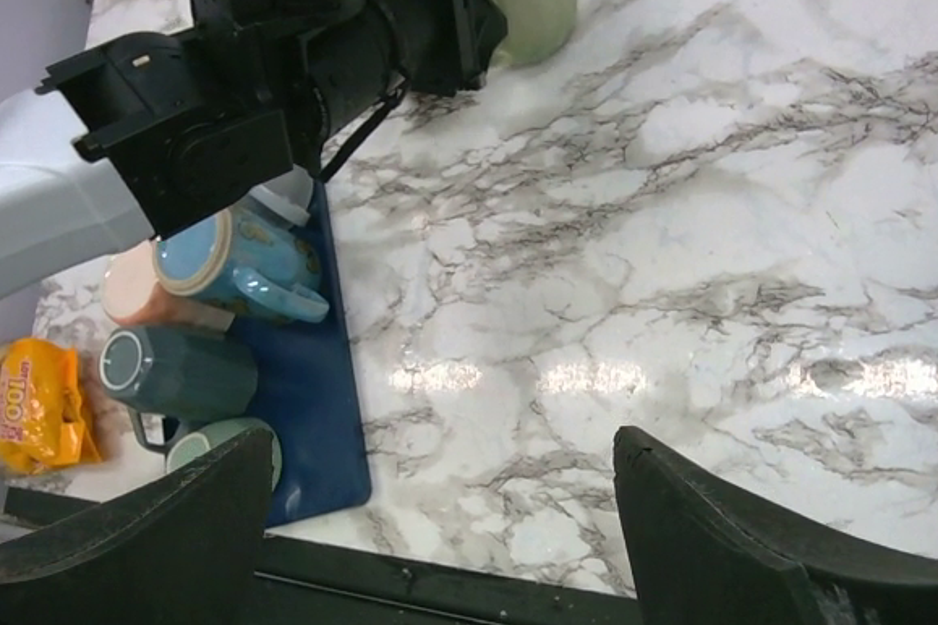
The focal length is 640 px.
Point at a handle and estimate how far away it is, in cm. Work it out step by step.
Pixel: (295, 301)
Endpoints: (234, 280), (328, 312)
Size in the image = √((328 - 234)² + (312 - 280)²) = 99 px
True size ≈ 7.8 cm
Depth = focal length · true size / size in the image = 640 · 7.8 / 99 = 50.4 cm
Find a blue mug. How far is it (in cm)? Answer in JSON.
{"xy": [234, 261], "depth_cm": 47.5}
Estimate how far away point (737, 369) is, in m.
0.42
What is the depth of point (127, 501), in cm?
10.2
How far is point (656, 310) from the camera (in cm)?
44.5
